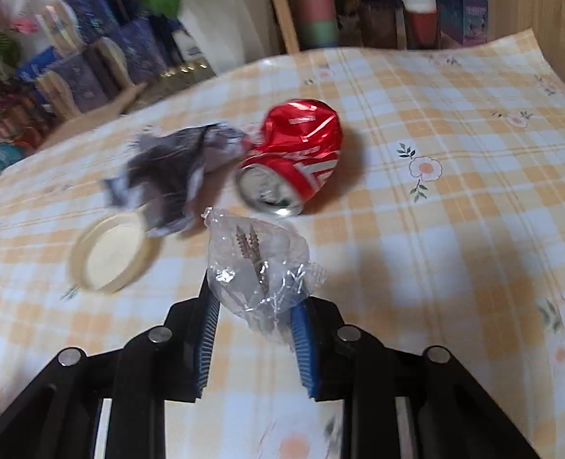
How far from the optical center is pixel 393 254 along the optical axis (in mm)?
200

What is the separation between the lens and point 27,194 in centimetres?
38.6

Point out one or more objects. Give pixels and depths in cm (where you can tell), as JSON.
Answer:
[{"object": "crumpled clear plastic wrapper", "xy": [257, 262]}, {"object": "crumpled grey paper", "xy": [169, 170], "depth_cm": 23.4}, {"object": "crushed red can", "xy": [296, 160], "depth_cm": 20.1}, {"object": "cream lid", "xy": [113, 256], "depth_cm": 25.2}]

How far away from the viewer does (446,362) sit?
0.228ft

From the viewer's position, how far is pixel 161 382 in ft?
0.219

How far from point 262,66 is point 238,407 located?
446 mm

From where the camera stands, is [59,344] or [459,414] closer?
[459,414]

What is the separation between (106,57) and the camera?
566 millimetres

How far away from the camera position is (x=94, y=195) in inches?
12.69

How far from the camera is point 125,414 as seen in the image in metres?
0.049

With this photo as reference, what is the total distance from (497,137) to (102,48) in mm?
807

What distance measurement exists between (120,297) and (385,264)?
0.208m

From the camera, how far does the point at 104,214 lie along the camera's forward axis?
0.963 ft

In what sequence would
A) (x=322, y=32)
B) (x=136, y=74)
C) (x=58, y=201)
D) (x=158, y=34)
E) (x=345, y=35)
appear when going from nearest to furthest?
1. (x=58, y=201)
2. (x=322, y=32)
3. (x=345, y=35)
4. (x=158, y=34)
5. (x=136, y=74)

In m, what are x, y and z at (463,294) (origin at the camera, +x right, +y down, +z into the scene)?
(0.119, 0.044, 0.169)

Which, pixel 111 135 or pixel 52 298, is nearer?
pixel 52 298

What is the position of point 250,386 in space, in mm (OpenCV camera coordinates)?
(-17, 96, 164)

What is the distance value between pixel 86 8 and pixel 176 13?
410 millimetres
